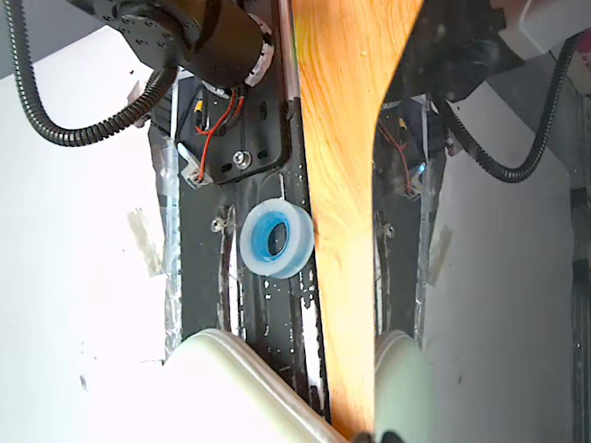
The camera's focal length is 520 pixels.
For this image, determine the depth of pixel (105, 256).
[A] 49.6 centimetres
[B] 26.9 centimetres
[A]
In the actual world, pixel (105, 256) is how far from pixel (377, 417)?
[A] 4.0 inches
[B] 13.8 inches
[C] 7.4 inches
[B]
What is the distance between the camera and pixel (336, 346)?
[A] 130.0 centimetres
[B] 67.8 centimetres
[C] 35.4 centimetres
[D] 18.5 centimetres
[C]
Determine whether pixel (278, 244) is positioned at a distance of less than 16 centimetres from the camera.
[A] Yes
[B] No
[B]
